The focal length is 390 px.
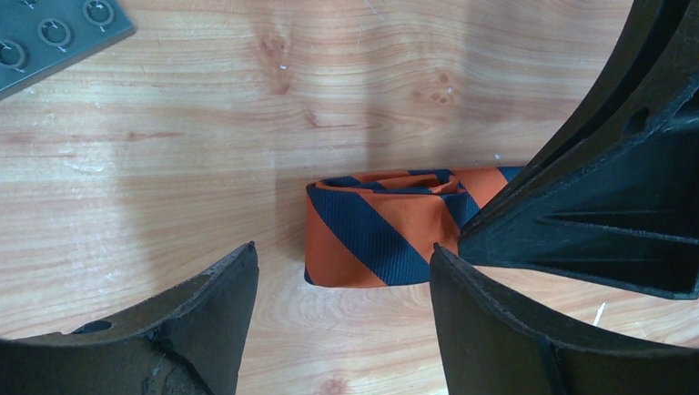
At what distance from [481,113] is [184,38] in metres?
0.158

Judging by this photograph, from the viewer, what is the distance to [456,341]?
111mm

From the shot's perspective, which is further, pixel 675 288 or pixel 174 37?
pixel 174 37

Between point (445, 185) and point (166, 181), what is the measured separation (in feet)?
0.398

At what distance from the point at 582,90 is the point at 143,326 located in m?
0.281

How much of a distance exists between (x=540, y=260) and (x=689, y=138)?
0.063 metres

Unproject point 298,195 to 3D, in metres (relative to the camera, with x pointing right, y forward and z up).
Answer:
(-0.024, 0.190, 0.001)

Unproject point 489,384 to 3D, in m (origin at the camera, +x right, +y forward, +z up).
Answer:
(0.032, 0.087, -0.042)

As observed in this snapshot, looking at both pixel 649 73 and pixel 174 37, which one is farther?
pixel 174 37

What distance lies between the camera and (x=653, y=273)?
0.455 feet

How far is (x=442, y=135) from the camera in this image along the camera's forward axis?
21.8cm

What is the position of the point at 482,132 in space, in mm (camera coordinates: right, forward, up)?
(77, 229, 38)

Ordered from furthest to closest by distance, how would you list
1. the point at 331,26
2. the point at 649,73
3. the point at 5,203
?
the point at 331,26 → the point at 5,203 → the point at 649,73

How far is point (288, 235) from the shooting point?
190 mm

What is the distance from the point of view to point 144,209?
164mm

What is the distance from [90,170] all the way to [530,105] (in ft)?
0.769

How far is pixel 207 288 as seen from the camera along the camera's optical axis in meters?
0.097

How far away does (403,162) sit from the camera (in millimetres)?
210

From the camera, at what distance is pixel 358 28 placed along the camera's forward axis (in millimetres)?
192

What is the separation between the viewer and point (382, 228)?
159 mm

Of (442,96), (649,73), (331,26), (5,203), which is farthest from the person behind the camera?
(442,96)

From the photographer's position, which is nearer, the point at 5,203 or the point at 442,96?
the point at 5,203

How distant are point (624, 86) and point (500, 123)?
0.103m
